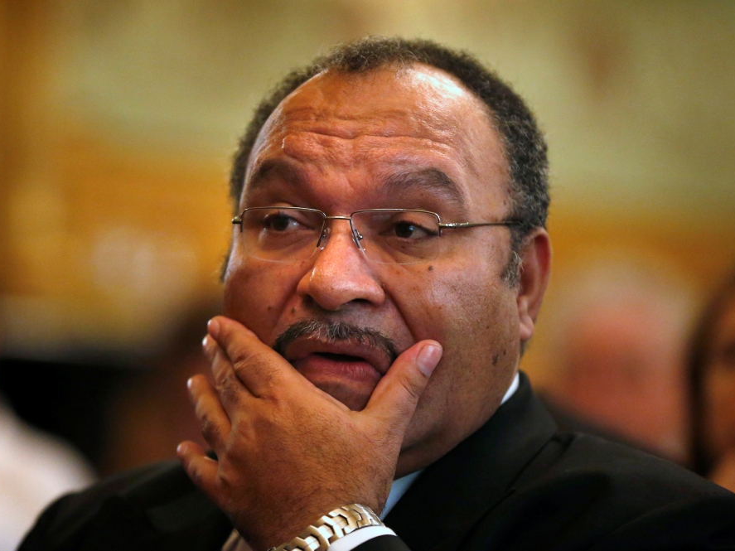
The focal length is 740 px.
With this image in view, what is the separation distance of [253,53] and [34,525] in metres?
4.74

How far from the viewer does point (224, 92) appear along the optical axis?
6.30 m

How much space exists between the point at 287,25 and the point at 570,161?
264 cm

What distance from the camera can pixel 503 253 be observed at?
1.96 metres

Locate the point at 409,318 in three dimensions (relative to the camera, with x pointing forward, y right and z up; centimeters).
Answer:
(177, 10, -10)

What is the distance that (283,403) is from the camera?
162 cm

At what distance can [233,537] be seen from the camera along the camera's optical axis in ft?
6.83

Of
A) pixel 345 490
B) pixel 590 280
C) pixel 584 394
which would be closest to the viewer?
pixel 345 490

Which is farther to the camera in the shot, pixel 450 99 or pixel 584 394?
pixel 584 394

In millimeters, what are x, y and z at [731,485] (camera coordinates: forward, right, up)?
(2893, 1435, -830)

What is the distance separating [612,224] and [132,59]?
421cm

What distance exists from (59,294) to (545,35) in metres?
4.45

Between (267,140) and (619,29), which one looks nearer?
(267,140)

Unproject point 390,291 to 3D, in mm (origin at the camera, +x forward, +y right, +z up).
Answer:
(1785, 56, -38)

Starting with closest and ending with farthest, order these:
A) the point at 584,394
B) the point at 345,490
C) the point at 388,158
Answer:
the point at 345,490
the point at 388,158
the point at 584,394

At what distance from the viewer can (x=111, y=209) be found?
6.20 meters

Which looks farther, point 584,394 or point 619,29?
point 619,29

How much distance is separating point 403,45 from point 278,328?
0.95 m

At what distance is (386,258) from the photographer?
6.04ft

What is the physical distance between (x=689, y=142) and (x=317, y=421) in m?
4.88

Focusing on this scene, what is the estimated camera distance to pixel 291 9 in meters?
6.28

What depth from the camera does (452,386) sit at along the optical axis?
181cm

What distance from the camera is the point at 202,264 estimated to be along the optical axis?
20.0ft
